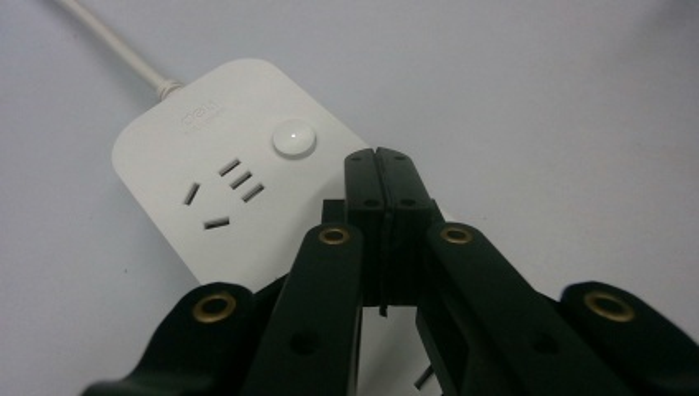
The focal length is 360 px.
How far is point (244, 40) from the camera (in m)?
0.188
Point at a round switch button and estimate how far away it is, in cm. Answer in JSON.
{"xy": [294, 137], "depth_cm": 12.1}
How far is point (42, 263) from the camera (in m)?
0.136
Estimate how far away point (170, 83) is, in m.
0.148
